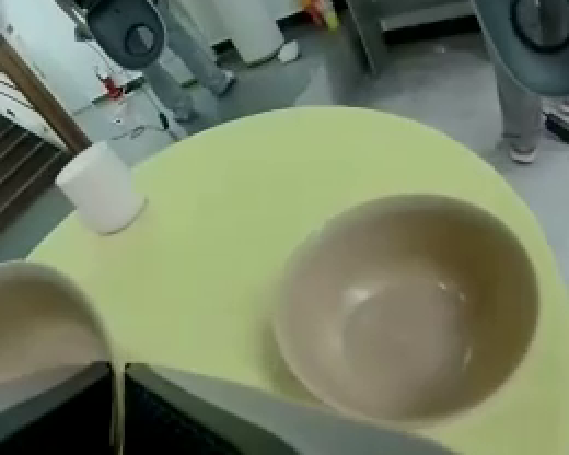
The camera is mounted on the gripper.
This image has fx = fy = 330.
**Question:** So how far away from us is point (395, 307) in this picture?
**Answer:** 7.8 in.

**Question:** Point (145, 287) and point (47, 178): how much farther off is the second one?
**Answer:** About 74.0 in further away.

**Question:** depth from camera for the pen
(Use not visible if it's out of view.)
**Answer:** not visible

**Question:** The small white cup — depth? (Use not visible if it's out of view.)
**Answer:** The depth is 13.1 in.

